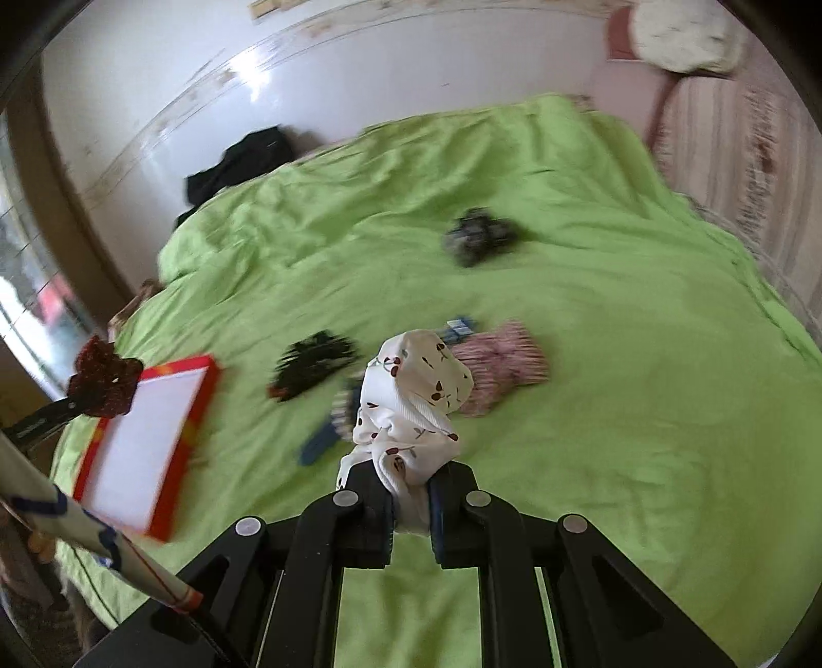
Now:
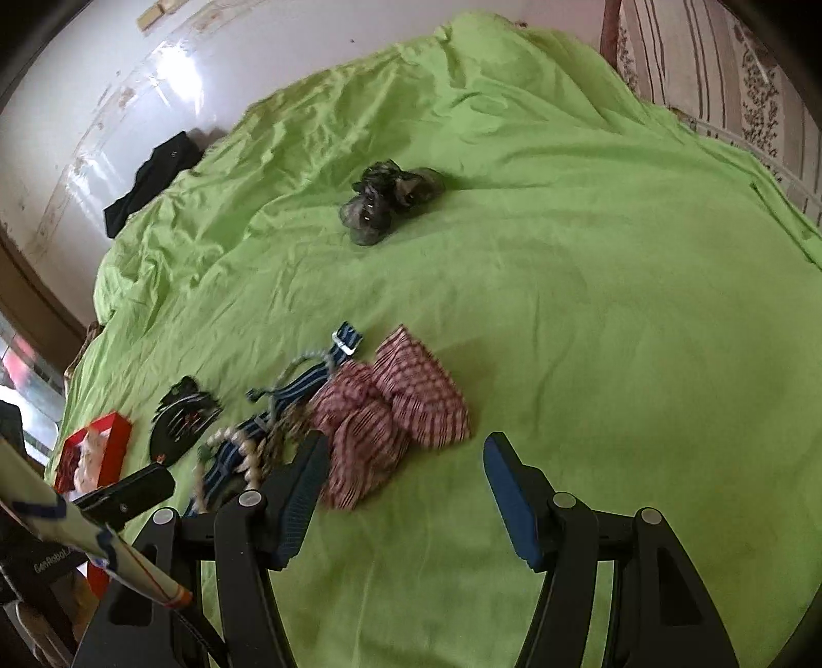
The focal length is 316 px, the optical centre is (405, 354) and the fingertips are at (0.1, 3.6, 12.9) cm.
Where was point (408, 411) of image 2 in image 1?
[517, 362]
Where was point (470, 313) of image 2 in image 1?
[541, 321]
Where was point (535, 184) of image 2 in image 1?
[583, 247]
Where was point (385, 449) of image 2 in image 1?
[502, 381]
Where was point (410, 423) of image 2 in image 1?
[519, 367]
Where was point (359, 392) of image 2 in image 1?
[489, 349]
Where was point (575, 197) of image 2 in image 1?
[610, 261]
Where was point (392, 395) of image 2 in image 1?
[507, 353]
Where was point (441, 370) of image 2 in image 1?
[535, 343]
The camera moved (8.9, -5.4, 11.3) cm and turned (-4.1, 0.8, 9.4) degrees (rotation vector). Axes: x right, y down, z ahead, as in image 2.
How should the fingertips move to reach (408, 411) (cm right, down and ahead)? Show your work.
Same point in image 1: (517, 362)
Lens distortion: too large to triangulate
Depth by eye ≈ 14.3 cm
Right of the camera = (x - centre x) * depth / focal length = (408 - 405) * 14.3 / 316 = 0.1 cm
Down from the camera = (y - centre y) * depth / focal length = (411 - 354) * 14.3 / 316 = 2.6 cm
From the fingertips = (right, down, depth) - fingertips = (0.1, 2.6, 14.3) - (0.1, 3.6, 12.9) = (0.0, -1.0, 1.4) cm
Between the fingers? no
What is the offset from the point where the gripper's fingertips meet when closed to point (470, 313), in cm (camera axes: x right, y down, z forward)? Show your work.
Same point in image 1: (541, 321)
Lens distortion: too large to triangulate
Depth by eye ≈ 19.2 cm
Right of the camera = (x - centre x) * depth / focal length = (470 - 405) * 19.2 / 316 = 3.9 cm
Down from the camera = (y - centre y) * depth / focal length = (313 - 354) * 19.2 / 316 = -2.5 cm
From the fingertips = (right, down, depth) - fingertips = (3.9, -2.5, 19.2) - (0.1, 3.6, 12.9) = (3.8, -6.1, 6.3) cm
Between the fingers? no
